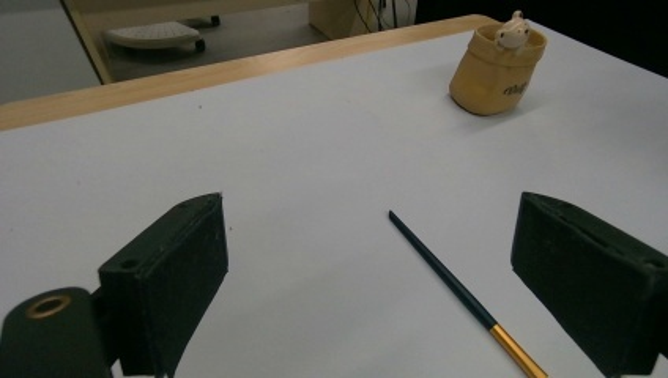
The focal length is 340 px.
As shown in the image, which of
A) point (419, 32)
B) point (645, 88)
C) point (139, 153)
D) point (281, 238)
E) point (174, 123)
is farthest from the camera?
point (419, 32)

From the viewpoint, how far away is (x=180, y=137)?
33.3 cm

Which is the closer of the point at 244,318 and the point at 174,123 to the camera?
the point at 244,318

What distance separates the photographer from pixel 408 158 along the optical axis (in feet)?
1.076

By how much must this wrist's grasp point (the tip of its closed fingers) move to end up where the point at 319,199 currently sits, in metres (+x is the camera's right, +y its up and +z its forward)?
(-0.022, -0.001, 0.172)

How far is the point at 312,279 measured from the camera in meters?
0.234

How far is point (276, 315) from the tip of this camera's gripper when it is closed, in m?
0.133

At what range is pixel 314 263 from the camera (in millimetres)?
243

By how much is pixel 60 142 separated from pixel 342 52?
1.243 ft

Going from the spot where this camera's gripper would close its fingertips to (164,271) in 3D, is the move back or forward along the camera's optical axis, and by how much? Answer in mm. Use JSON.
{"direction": "back", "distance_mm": 48}

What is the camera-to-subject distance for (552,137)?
14.35 inches

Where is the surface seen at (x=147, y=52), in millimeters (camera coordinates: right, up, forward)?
(-956, 697, 1734)

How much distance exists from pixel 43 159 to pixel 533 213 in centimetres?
37.8

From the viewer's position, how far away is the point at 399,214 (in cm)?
27.8

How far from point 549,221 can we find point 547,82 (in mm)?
460

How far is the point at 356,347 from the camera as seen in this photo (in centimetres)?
20.4

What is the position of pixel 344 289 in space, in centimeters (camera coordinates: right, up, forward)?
(0.7, -6.7, 23.0)

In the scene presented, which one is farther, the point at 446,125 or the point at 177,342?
the point at 446,125

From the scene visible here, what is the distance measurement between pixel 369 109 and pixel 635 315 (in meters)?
0.342

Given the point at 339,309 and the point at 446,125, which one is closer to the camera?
the point at 339,309

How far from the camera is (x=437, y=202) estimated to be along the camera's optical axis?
0.953 ft

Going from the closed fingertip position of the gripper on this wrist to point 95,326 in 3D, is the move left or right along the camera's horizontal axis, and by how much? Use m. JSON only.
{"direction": "left", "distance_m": 0.048}

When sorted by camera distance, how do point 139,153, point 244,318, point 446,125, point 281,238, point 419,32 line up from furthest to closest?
point 419,32 > point 446,125 > point 139,153 > point 281,238 > point 244,318

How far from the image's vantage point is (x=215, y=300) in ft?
0.723

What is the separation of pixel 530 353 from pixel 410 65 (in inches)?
14.67

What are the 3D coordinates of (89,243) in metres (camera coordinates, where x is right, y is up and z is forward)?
(-0.177, -0.039, 0.245)

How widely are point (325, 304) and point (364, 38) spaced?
0.479m
